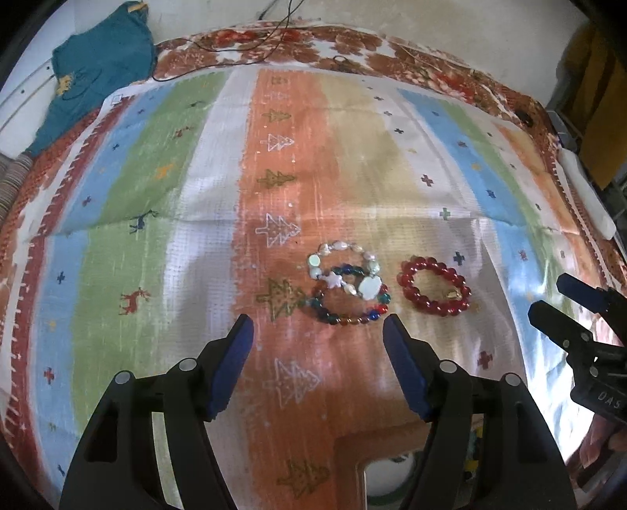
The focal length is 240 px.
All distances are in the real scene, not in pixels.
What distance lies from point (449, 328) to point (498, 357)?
74mm

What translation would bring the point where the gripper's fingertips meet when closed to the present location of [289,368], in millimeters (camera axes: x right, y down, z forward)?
(-21, 47, 35)

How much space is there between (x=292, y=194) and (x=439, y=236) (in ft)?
0.55

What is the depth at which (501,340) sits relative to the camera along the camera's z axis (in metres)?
0.19

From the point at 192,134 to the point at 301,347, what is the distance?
0.993 ft

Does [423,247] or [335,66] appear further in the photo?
[335,66]

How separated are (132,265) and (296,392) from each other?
0.19 m

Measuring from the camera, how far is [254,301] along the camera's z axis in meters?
0.19

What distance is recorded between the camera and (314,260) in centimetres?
21.4

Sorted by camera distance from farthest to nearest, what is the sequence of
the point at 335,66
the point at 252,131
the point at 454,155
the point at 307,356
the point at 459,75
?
1. the point at 459,75
2. the point at 335,66
3. the point at 454,155
4. the point at 252,131
5. the point at 307,356

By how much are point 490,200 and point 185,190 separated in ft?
1.36

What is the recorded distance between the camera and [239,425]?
5.35 inches

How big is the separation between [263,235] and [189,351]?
120 millimetres

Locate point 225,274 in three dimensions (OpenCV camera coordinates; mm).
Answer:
(-78, 13, 194)

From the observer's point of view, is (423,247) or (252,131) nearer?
(423,247)

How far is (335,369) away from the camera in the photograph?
0.17 meters

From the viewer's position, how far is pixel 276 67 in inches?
15.75

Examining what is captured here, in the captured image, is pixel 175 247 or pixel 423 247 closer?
pixel 175 247

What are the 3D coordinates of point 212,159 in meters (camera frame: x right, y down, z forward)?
(-0.124, -0.118, 0.250)

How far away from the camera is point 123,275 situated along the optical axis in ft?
0.57

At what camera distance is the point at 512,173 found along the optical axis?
36.8 centimetres

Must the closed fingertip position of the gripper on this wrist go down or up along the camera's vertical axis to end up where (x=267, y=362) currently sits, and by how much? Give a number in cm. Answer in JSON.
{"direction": "down", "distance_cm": 4.2}

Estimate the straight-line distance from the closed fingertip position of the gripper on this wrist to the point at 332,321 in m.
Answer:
0.06

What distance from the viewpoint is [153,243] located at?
0.19 m

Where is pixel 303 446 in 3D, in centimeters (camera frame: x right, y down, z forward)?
(-1.0, 13.8, 13.8)

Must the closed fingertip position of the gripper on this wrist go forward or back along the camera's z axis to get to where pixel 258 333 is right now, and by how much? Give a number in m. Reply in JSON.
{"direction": "forward", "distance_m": 0.044}

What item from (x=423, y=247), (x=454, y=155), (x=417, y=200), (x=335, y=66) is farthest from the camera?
(x=335, y=66)
